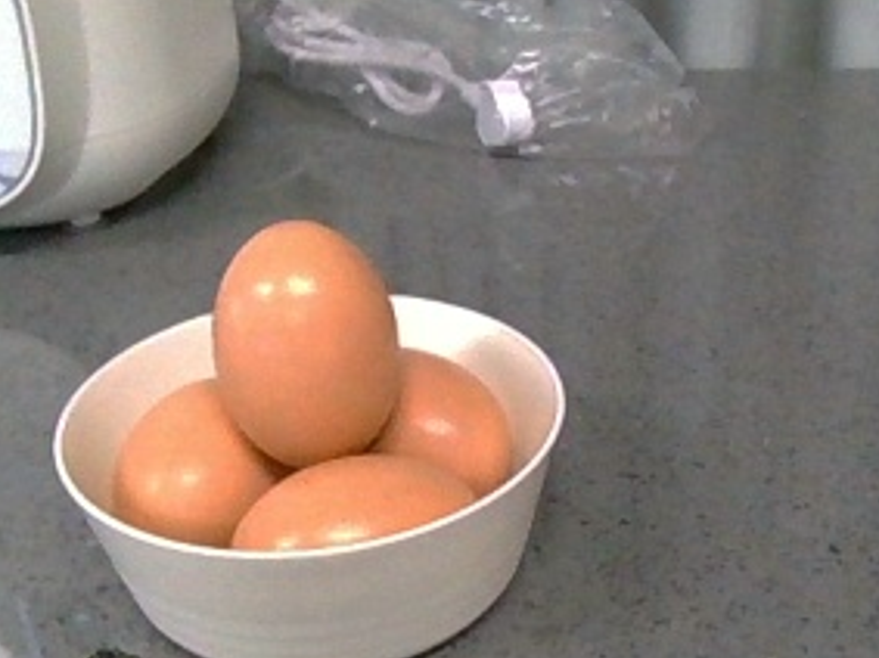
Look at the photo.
From the white bowl at (315, 612), is the egg at (305, 339) down or up in the frame? -> up
Is the egg at (305, 339) narrow enough for a parallel gripper with a 0.027 meters stroke? Answer yes or no. -> no
right or left: to end up in the horizontal centre of the frame, which way does the egg at (305, 339) move? -> right
